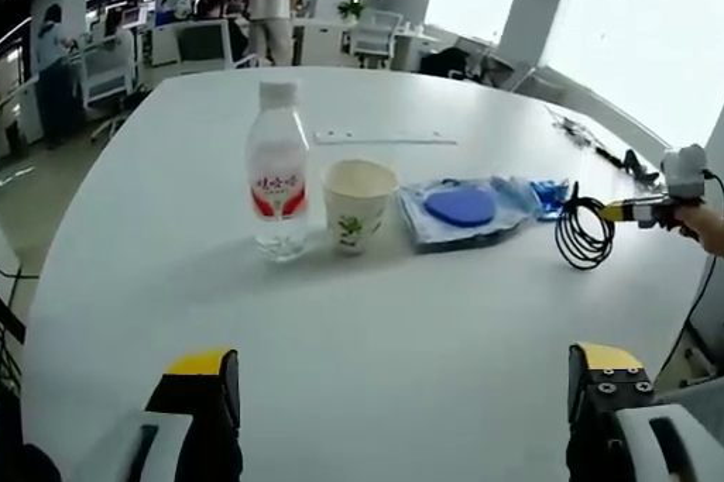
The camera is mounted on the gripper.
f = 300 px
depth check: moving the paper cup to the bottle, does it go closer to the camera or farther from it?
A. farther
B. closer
B. closer

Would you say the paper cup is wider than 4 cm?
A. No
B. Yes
B. Yes

